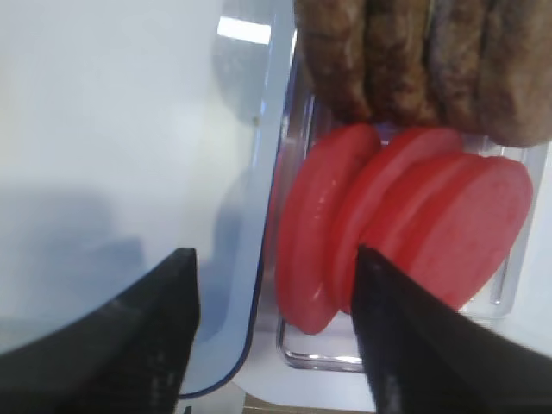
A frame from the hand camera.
the 3d offset from hand to the red tomato slices seen at x=405, y=224 in hand frame
(Unit: centimeters) Just the number. Count right and up and forward as positive. (4.6, 0.4, 3.0)
